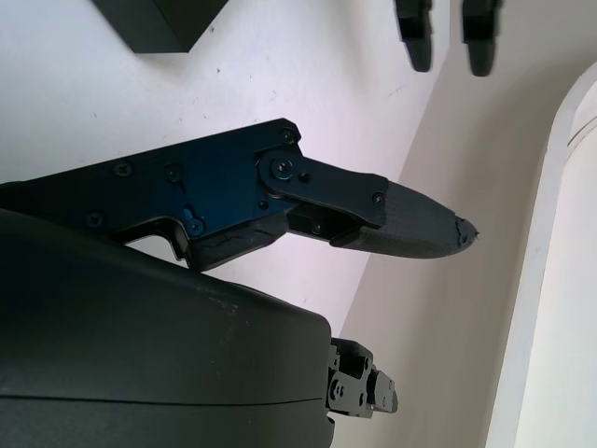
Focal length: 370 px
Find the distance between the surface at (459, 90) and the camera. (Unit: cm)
~85.7 centimeters
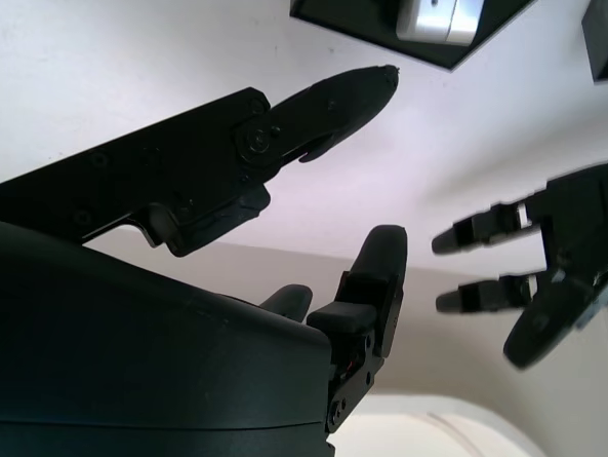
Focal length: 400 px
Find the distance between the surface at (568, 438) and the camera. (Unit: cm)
~89.2 centimeters
